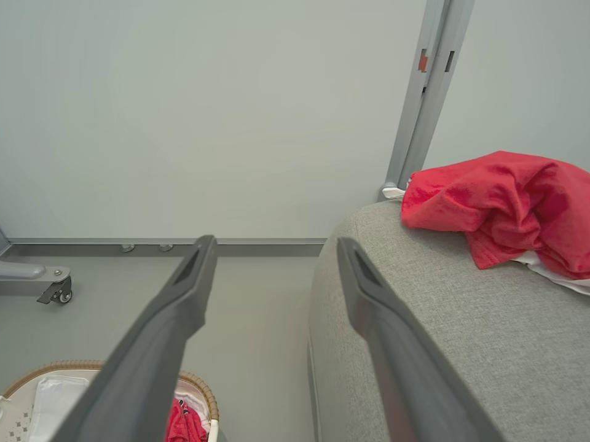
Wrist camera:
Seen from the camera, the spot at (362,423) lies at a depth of 24.6 centimeters.
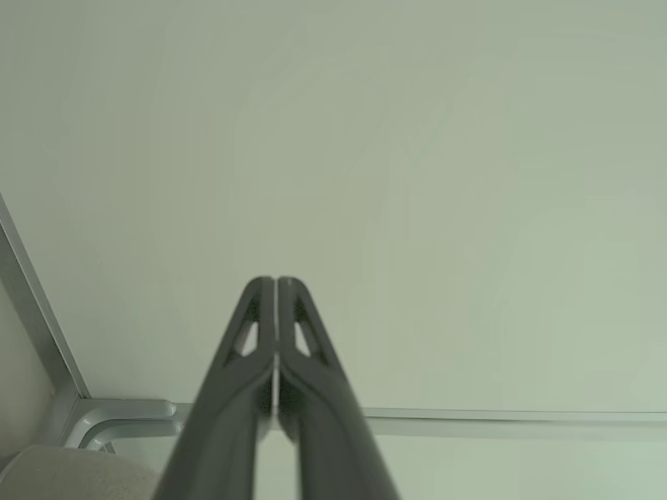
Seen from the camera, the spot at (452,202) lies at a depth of 64.6 centimeters.
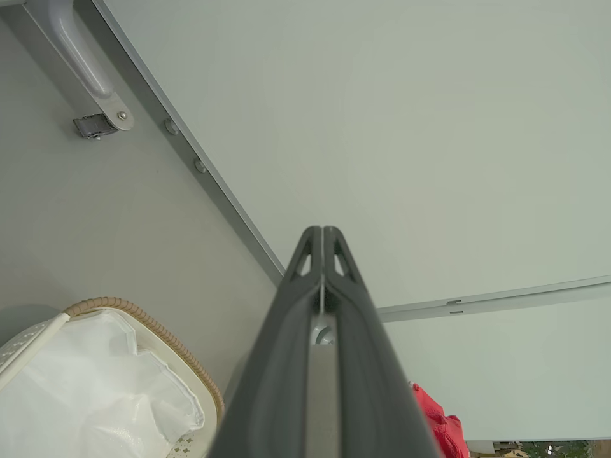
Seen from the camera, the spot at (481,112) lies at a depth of 50.9 centimeters.
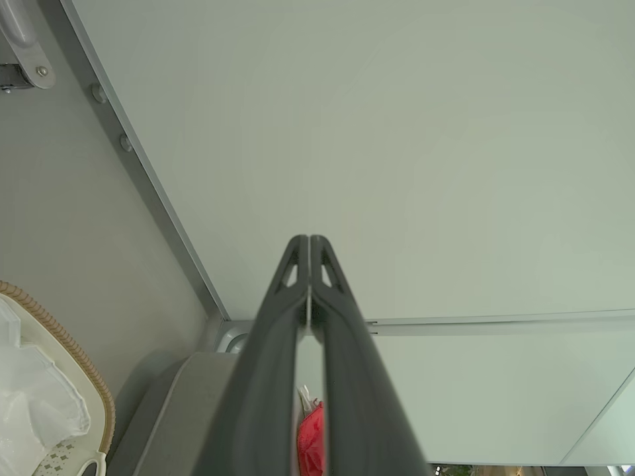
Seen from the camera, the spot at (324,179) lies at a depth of 63.4 centimeters.
